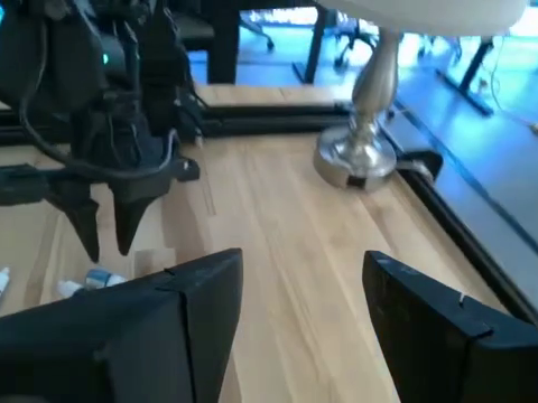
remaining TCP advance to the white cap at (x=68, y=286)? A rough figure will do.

Approximately 8 in.

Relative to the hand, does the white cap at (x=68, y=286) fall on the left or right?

Left.

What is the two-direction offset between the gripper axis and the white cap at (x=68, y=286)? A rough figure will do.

8 in to the left and 6 in down.

